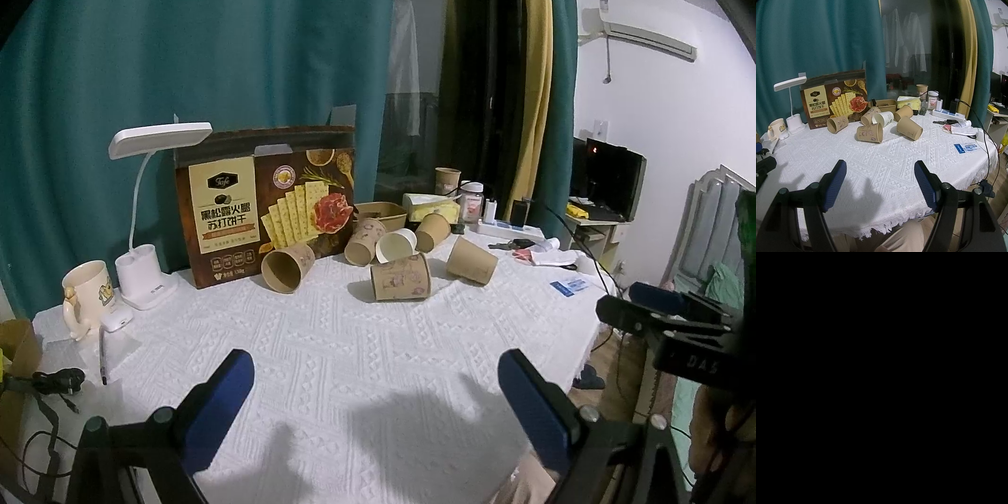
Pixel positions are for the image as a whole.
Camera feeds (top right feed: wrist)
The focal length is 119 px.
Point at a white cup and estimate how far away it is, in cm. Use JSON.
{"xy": [883, 118], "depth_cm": 49.1}
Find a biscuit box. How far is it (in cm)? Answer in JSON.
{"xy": [835, 104], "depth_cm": 53.6}
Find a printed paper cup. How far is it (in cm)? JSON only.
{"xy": [870, 133], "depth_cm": 40.7}
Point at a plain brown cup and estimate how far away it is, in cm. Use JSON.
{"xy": [910, 128], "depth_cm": 41.5}
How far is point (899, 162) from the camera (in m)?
0.346
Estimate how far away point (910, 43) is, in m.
1.102
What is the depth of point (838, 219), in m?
0.195
